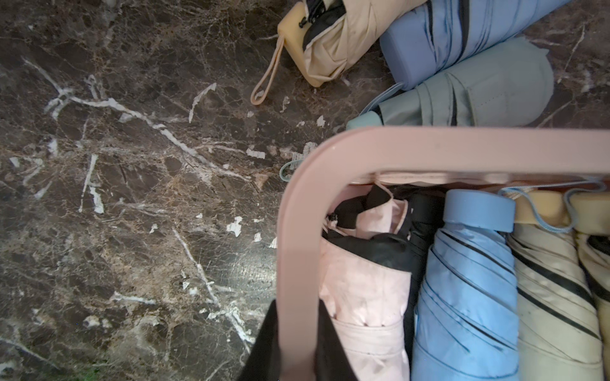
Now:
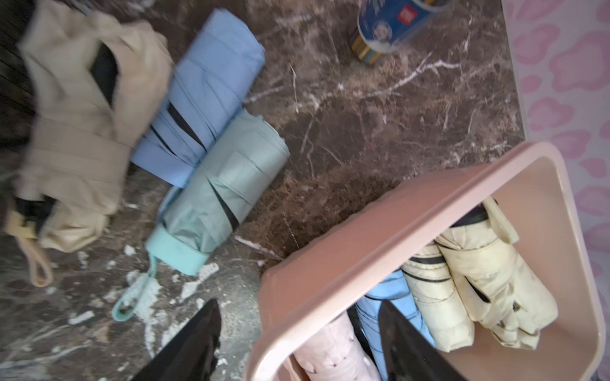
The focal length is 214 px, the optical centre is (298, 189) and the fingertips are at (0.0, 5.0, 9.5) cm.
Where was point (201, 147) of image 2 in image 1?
[460, 52]
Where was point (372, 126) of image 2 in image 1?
out of view
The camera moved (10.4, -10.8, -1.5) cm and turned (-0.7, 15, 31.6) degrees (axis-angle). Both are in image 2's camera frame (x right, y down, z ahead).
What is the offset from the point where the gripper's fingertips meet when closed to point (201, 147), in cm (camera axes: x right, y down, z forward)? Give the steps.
In image 1: (460, 52)
Lens distortion: small
Corrected for the turn = (460, 52) rotated by (0.7, -15, -31.6) degrees = (306, 17)
Parallax in y = 17 - 147 = -130 px
Pixels from centre = 17 - 189 = -172 px
Depth = (focal length * move down - pixels from centre * move ahead) / parallax = (214 * (-10.8) - (-172) * (-1.5)) / (-130) = (-2311.2 - 258) / (-130) = -2569.2 / (-130) = 19.8 cm
Right of the camera ~ -8.9 cm
Down from the camera ~ -3.7 cm
Offset = (right, down, depth) - fingertips = (-8.9, -3.7, 19.8) - (0.0, 5.0, 9.5) = (-8.9, -8.7, 10.3) cm
Would closing now pinch that exact spot? no
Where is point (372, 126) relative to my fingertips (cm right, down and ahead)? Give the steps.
In image 1: out of view, so can't triangulate
Depth by eye ~ 29.5 cm
Right of the camera ~ 10.2 cm
Down from the camera ~ -8.2 cm
Offset = (right, down, depth) - fingertips = (10.2, -8.2, 29.5) - (0.0, 5.0, 9.5) = (10.2, -13.2, 20.0) cm
Would closing now pinch that exact spot? no
